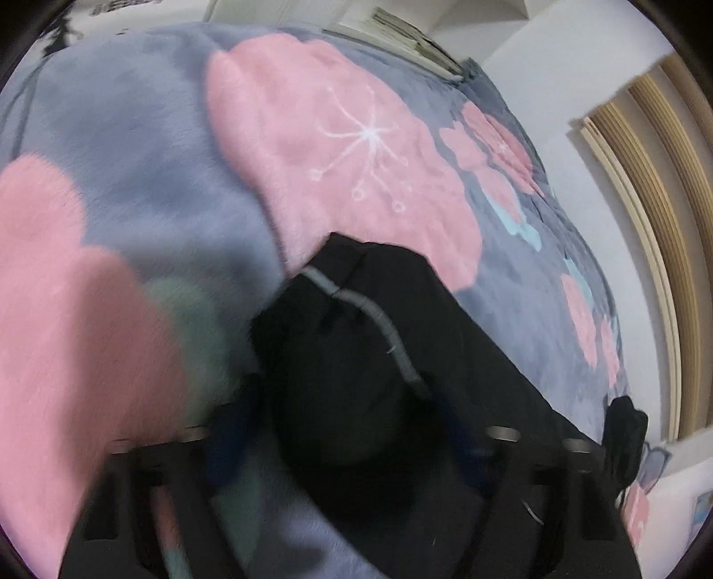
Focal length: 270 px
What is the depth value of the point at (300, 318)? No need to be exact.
11 centimetres.
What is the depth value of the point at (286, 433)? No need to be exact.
9 centimetres.
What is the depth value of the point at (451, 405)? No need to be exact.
9 centimetres.
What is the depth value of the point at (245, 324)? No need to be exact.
10 centimetres.
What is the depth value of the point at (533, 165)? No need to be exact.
49 centimetres.
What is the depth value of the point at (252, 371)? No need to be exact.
10 centimetres.
